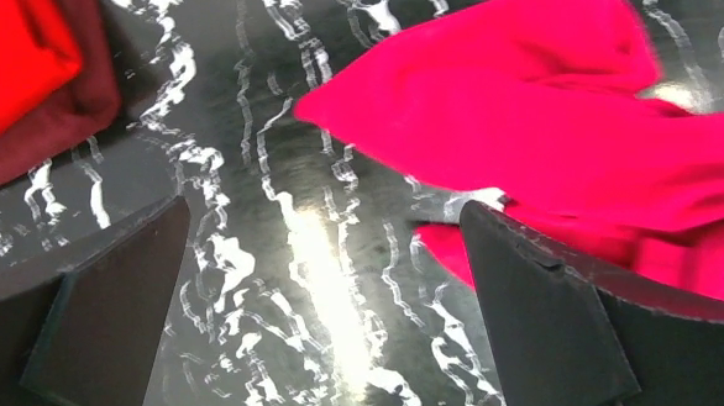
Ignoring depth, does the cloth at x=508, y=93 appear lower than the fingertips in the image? No
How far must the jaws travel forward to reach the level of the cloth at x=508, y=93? 13.2 centimetres
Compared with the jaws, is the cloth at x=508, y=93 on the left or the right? Right
